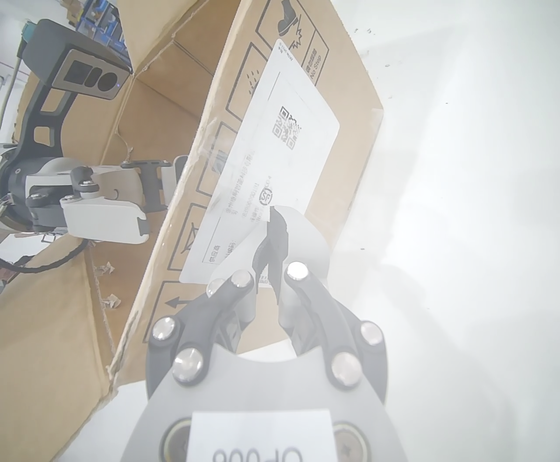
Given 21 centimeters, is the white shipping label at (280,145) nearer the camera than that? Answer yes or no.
Yes.
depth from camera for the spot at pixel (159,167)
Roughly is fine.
About 20 centimeters.
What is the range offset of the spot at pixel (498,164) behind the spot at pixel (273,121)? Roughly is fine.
About 2 centimeters.
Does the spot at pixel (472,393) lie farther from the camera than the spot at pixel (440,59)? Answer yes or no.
No.
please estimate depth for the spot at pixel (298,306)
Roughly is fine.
About 8 centimeters.
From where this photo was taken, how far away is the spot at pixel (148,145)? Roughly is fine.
About 28 centimeters.
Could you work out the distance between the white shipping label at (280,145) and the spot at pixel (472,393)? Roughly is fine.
About 19 centimeters.
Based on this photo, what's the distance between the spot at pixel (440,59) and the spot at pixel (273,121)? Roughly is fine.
About 19 centimeters.
